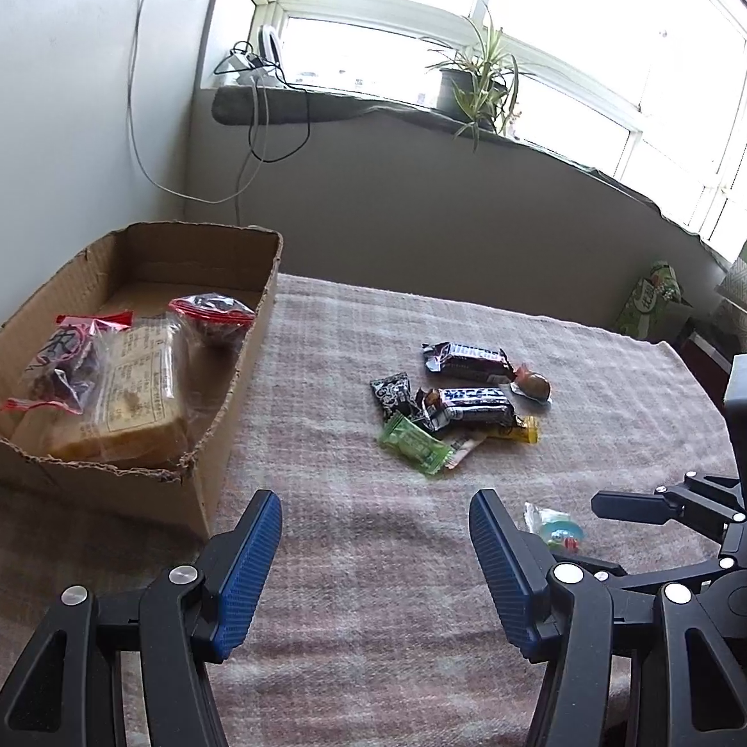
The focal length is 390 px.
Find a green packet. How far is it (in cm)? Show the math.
Position in the image: (402, 435)
Edge pixels: (385, 425), (443, 464)
Apparent size = sqrt((443 - 385)^2 + (464 - 425)^2) = 70 px
Actual size: about 4.6 cm
Distance from the camera = focal length * actual size / apparent size = 390 * 4.6 / 70 = 25.6 cm
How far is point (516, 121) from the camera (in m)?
1.180
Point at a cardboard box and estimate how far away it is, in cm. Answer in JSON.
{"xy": [143, 265], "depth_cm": 32.2}
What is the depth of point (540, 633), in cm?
6.2
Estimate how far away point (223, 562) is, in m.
0.079
